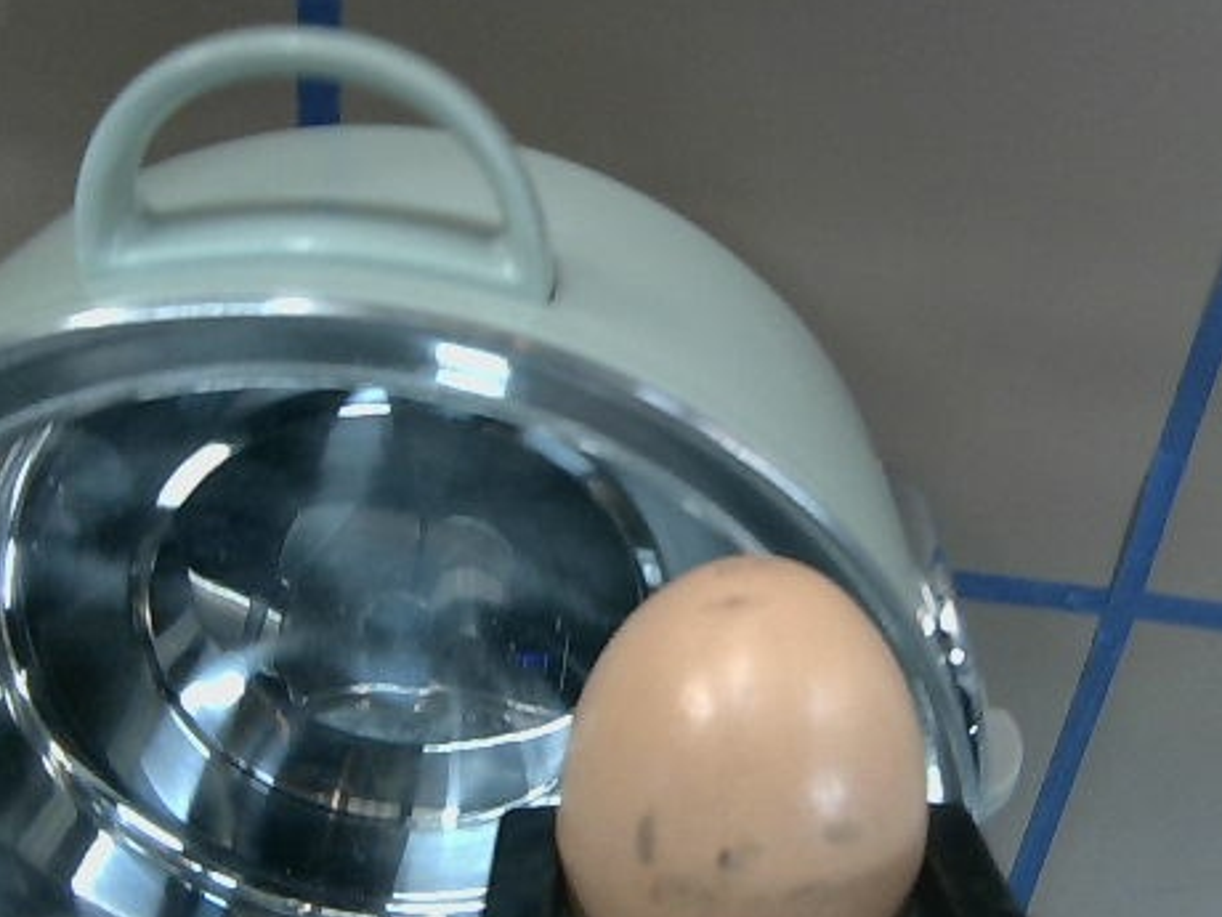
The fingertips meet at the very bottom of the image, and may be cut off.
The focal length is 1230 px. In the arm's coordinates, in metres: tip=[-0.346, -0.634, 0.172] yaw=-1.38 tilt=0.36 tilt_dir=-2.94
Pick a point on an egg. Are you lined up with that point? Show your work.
Egg: at (742, 817)
Going straight down, the gripper lands at: (677, 362)
Gap right in the picture ≈ -0.001 m
Gap up in the picture ≈ 0.029 m (as if seen from straight overhead; perspective puts the point's pixel below the landing spot)
Picture right, in the arm's axes = (cos(yaw), sin(yaw)) = (cos(-1.38), sin(-1.38)) = (0.190, -0.982)
Picture up, in the arm's axes = (-sin(yaw), cos(yaw)) = (0.982, 0.190)
Move = gap right × picture right + gap up × picture up = -0.001 × (0.190, -0.982) + 0.029 × (0.982, 0.190) = (0.028, 0.006) m
New position = tip + move = (-0.346, -0.634) + (0.028, 0.006) = (-0.318, -0.628) m
Distance to move = √(0.028² + 0.006²) = 0.029 m
Lined up (within 0.02 m)? 0.029 ≥ 0.02, so no
